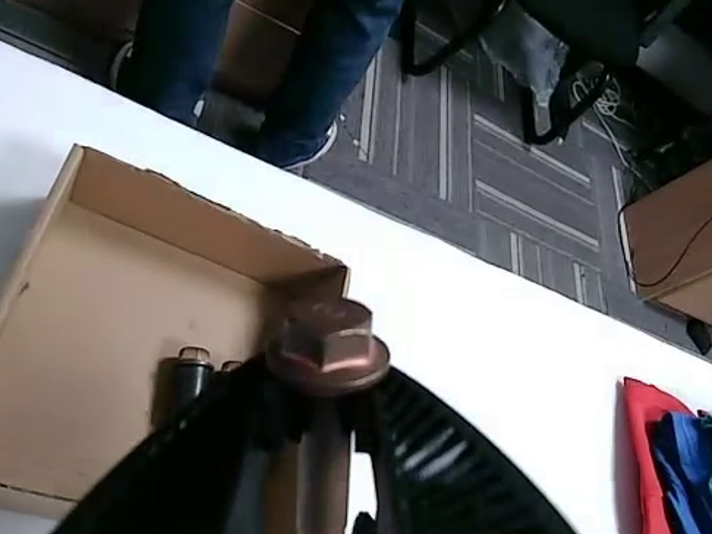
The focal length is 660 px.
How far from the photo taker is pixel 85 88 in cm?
41.1

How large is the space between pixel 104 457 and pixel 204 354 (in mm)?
69

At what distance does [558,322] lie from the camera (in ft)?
1.824

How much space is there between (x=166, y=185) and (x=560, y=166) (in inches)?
80.26

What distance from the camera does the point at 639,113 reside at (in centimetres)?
269.4

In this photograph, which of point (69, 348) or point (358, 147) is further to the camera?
point (358, 147)

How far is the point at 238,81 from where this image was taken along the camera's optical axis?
1419 mm

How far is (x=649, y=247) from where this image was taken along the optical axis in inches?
88.69

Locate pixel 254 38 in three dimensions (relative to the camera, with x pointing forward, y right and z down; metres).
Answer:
(1.320, -0.202, -0.452)

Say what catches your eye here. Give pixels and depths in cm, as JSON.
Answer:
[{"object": "copper bolt", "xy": [327, 347], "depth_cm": 11.6}, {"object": "box", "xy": [112, 300], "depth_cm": 35.6}]

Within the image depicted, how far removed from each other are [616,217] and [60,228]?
216.9 cm

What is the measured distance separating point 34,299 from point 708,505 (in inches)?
18.48

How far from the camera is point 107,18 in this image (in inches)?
50.80

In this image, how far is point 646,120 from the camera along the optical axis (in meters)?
2.696

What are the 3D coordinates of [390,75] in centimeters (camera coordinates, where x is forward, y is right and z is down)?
(191.1, 9.9, -55.1)

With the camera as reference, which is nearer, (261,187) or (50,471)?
(50,471)

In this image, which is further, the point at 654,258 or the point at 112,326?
the point at 654,258

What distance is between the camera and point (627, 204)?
2355mm
